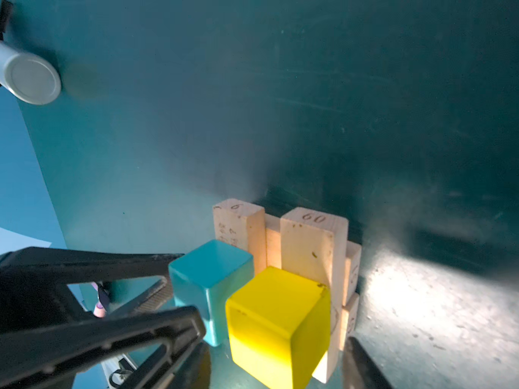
Which is farther from the robot gripper's fingertips: the silver spray bottle located at (21, 72), or the yellow cube located at (277, 323)?
silver spray bottle

To be at the teal cube located at (211, 275), must the silver spray bottle located at (21, 72) go farther from the camera or closer to it?
closer

For the teal cube located at (211, 275) to end up at the silver spray bottle located at (21, 72), does it shift right or left?
left

From what you can see on screen, is the teal cube located at (211, 275) up or down from the silver spray bottle located at (21, 72)?
down

